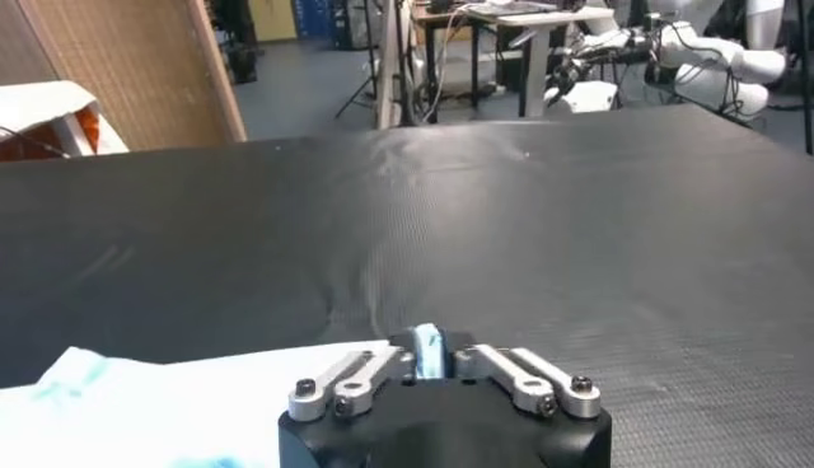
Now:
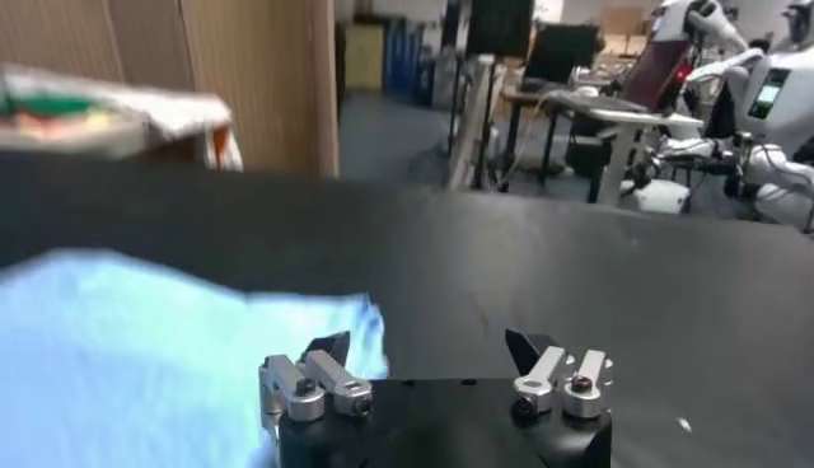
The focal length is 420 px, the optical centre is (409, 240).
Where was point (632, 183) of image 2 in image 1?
[557, 90]
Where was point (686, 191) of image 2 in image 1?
[614, 88]
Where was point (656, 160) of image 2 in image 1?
[576, 61]
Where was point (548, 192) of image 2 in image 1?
[481, 115]
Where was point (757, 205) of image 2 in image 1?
[676, 88]
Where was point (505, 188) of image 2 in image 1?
[434, 120]
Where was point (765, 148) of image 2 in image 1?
[674, 27]
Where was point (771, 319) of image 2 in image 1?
[667, 215]
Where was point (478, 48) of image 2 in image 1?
out of view
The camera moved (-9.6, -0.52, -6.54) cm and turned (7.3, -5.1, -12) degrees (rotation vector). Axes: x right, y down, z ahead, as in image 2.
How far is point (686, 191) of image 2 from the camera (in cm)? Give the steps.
Same point in image 1: (614, 88)
Lens distortion: small
Corrected for the turn = (614, 88) rotated by (-7.3, 5.1, 12) degrees = (678, 190)
Shift in x = 678 - 686 = -8 px, too small to triangulate
Depth by eye ≈ 254.3 cm
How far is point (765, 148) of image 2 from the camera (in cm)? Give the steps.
Same point in image 1: (674, 27)
Lens distortion: small
Corrected for the turn = (674, 27) rotated by (-7.3, 5.1, 12) degrees = (750, 142)
Shift in x = 750 - 765 = -15 px
Pixels from centre = 750 - 409 = 341 px
Depth = (focal length × move right - pixels from centre × move ahead) / shift = (420 × (-9.6) - 341 × (-6.54)) / (-15) = (-4032 - (-2230.14)) / (-15) = -1801.86 / (-15) = 120.1 cm
